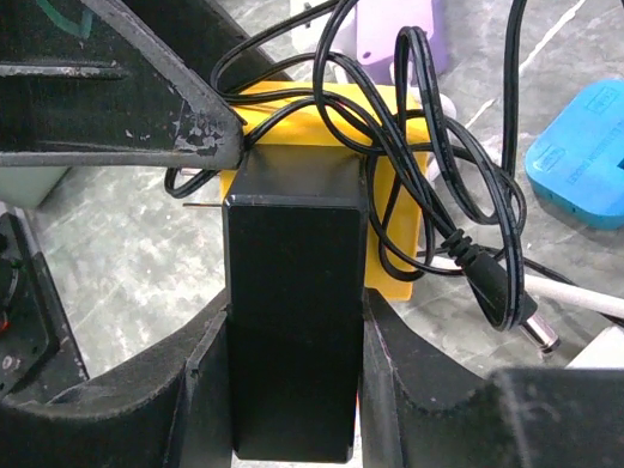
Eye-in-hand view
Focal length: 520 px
[INFO] depth at the spot at <147, 456>: 64 millimetres
[INFO] estimated depth of the spot at <347, 166>: 124 millimetres
[INFO] nearer to lens (the spot at <303, 145> / the spot at <283, 214>): The spot at <283, 214>
[INFO] the spot at <453, 86> farther than the spot at <44, 92> by: 177 millimetres
[INFO] the spot at <232, 131> depth estimate: 135 millimetres
[INFO] distance the spot at <232, 131> to the spot at <303, 145>: 19 millimetres
[INFO] Euclidean the spot at <283, 214>–the spot at <147, 456>: 54 millimetres
